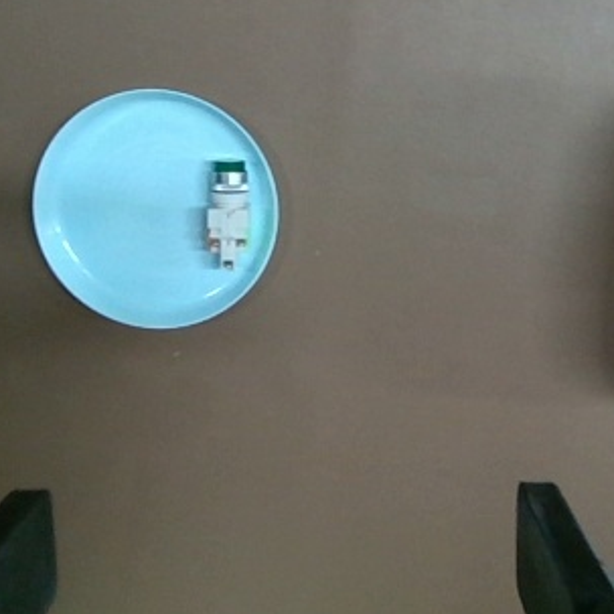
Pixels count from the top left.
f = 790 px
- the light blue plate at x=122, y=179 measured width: 18.7 centimetres
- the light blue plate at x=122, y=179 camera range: 60.4 centimetres
